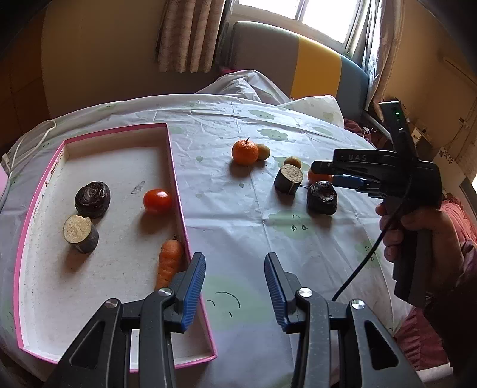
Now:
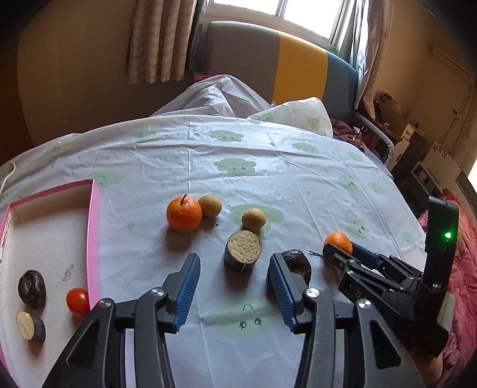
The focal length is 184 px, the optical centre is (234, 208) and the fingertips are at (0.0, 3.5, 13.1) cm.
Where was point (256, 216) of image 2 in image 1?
[295, 160]
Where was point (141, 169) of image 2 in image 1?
[200, 127]
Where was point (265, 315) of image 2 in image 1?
[308, 224]
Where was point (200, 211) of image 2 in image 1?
[258, 151]
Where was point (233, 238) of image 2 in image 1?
[283, 167]
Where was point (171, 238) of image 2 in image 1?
[234, 168]
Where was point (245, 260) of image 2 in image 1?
[293, 180]
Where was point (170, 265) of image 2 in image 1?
[235, 184]
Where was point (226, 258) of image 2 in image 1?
[276, 184]
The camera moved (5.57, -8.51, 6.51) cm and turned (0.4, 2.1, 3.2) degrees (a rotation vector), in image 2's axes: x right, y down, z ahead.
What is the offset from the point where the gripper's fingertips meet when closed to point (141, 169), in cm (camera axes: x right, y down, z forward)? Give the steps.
Same point in image 1: (200, 127)
Lens distortion: too large to triangulate
Depth ≈ 24.2 cm
Right of the camera ≈ -13.7 cm
Down from the camera ≈ -5.7 cm
Offset = (right, down, depth) − fingertips = (-13.7, -5.7, 24.2) − (0.0, 3.5, 13.1) = (-13.7, -9.2, 11.1) cm
Is that point where the fingertips would close? no
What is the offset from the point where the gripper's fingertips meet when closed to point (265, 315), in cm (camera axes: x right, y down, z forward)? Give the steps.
Same point in image 1: (308, 224)
Lens distortion: too large to triangulate
Depth ≈ 15.1 cm
Right of the camera ≈ 2.9 cm
Down from the camera ≈ 10.1 cm
Offset = (right, down, depth) − fingertips = (2.9, 10.1, 15.1) − (0.0, 3.5, 13.1) = (2.9, 6.6, 2.0) cm
Is that point where the fingertips would close? no
